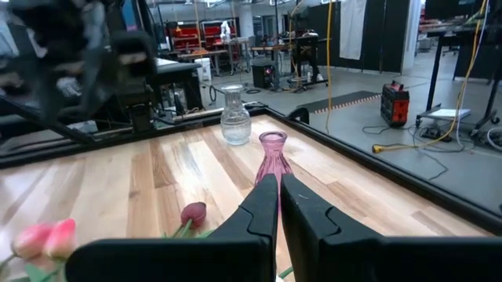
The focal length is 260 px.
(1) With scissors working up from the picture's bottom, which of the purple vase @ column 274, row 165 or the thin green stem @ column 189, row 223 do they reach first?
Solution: the thin green stem
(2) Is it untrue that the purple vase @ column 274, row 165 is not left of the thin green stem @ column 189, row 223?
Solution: no
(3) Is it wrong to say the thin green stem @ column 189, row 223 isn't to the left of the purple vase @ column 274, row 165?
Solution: yes
